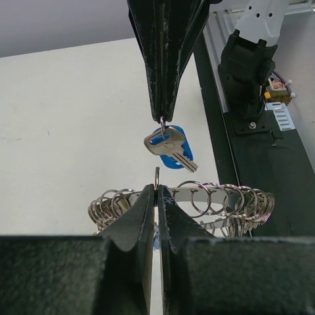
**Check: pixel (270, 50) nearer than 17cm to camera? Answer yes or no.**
No

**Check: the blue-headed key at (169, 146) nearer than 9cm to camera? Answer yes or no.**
No

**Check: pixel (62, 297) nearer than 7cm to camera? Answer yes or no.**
Yes

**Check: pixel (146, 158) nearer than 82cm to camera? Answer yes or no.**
Yes

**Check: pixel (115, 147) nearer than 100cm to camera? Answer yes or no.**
Yes

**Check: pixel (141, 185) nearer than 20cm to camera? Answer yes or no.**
No

